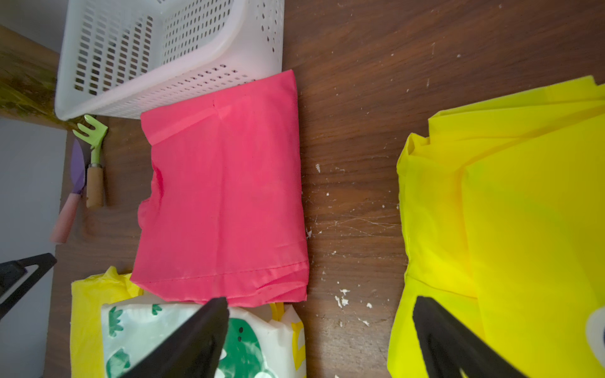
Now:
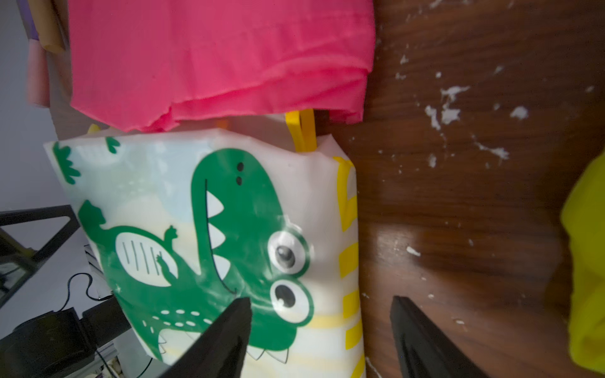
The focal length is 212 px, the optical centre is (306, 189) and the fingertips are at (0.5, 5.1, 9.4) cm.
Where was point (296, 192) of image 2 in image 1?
[271, 348]
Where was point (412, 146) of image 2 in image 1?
[331, 315]
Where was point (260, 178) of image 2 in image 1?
[252, 338]
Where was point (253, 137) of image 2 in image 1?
[249, 312]
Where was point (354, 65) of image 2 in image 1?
[300, 283]
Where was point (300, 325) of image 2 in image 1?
out of view
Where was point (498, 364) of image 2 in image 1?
out of view
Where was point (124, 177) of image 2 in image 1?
[158, 331]
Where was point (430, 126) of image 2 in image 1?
[337, 305]
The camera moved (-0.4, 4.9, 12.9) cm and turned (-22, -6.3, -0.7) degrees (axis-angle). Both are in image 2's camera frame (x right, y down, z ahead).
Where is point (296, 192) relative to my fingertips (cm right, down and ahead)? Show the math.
Same point in image 1: (271, 348)
Lens distortion: small, but non-square pixels can throw off triangulation
Estimated depth ≈ 9.9 cm
Right of the camera = (x - centre x) * depth / focal length = (296 - 306) * 9.9 / 212 = -0.5 cm
Down from the camera = (y - centre y) * depth / focal length = (192 - 189) * 9.9 / 212 = 0.1 cm
From the fingertips = (right, down, depth) - fingertips = (-0.5, 0.1, 9.9) - (0.5, 5.1, 9.4) = (-1.0, -5.0, 0.5) cm
Is that point where the fingertips would close? no
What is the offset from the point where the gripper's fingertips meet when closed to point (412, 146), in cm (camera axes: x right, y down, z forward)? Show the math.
Same point in image 1: (331, 315)
Lens distortion: small, but non-square pixels can throw off triangulation
Estimated depth ≈ 10.5 cm
Right of the camera = (x - centre x) * depth / focal length = (412 - 306) * 10.5 / 212 = 5.2 cm
Down from the camera = (y - centre y) * depth / focal length = (146 - 189) * 10.5 / 212 = -2.1 cm
From the fingertips = (right, down, depth) - fingertips = (5.2, -2.1, 10.5) - (0.5, 5.1, 9.4) = (4.7, -7.2, 1.1) cm
Is that point where the fingertips would close? no
